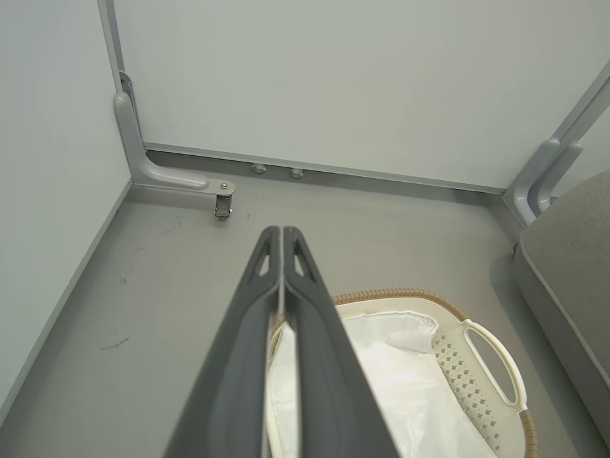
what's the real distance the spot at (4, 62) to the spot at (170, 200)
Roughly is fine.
around 447 millimeters

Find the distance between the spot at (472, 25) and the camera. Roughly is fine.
around 561 millimeters

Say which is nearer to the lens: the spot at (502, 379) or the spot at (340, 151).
the spot at (502, 379)

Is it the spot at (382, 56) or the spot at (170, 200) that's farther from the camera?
the spot at (170, 200)

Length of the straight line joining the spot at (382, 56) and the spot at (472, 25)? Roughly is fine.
around 161 millimeters

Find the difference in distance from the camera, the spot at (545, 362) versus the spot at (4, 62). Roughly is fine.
around 355 millimeters

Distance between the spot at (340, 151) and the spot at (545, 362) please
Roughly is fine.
around 574 millimeters

